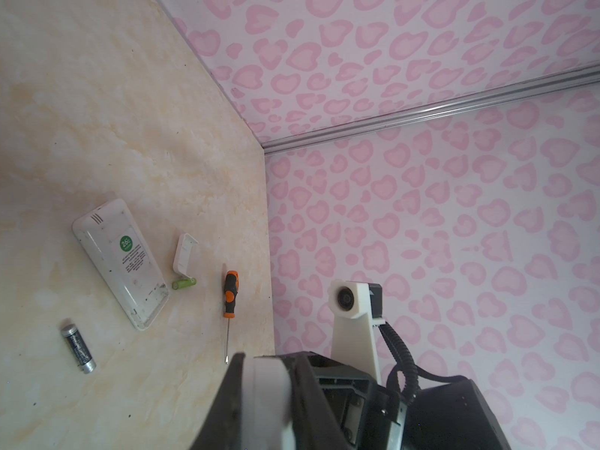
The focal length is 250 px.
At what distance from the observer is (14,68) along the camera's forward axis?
166mm

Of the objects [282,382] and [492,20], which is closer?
[282,382]

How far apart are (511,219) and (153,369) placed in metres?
0.872

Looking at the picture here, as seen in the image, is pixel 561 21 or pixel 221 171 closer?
pixel 221 171

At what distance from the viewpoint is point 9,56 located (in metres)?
0.163

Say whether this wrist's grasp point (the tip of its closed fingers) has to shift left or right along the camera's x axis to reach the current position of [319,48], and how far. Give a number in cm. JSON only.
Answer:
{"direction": "right", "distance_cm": 5.0}

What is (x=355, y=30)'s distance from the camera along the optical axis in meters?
0.509

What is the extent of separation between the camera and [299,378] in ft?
0.257

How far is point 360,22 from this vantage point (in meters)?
0.493

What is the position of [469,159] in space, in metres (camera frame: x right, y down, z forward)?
(0.466, -0.173, 0.773)

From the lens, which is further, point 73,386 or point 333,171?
point 333,171

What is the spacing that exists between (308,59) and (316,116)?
0.208 metres

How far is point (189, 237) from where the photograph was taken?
1.156 ft

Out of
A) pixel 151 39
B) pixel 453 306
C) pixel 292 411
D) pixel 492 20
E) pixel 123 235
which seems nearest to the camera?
pixel 292 411

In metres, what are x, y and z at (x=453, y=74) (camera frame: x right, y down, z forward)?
(0.373, -0.347, 0.677)

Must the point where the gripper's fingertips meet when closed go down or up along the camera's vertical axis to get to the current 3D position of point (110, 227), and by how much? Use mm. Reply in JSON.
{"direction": "up", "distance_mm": 48}

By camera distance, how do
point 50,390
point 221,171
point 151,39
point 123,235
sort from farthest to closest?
point 221,171, point 151,39, point 123,235, point 50,390

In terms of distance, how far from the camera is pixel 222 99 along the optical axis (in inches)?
21.06

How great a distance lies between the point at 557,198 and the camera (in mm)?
729

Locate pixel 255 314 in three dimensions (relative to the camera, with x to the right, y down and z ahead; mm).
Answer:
(-111, 203, 598)

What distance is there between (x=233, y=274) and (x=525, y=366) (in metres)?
0.751

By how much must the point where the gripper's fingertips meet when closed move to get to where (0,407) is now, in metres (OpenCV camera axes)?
(-0.184, 0.062, 0.047)

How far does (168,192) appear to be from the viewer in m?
0.329

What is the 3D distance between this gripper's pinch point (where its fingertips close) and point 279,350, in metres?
0.772

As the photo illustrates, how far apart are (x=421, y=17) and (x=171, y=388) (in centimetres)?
71.4

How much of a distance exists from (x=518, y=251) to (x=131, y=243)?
880mm

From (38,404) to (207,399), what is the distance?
9.77 inches
